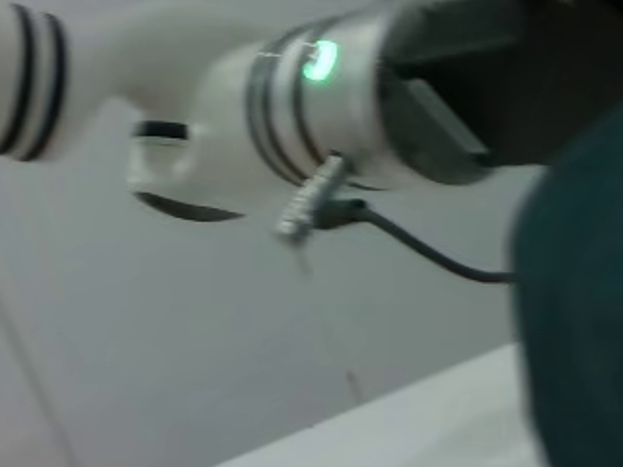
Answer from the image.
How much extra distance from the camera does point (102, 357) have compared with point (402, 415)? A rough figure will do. 0.7 m
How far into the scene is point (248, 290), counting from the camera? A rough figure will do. 1.4 m
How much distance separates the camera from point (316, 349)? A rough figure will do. 1.4 m
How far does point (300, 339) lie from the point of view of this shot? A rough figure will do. 1.4 m
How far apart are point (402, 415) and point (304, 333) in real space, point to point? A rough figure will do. 0.7 m
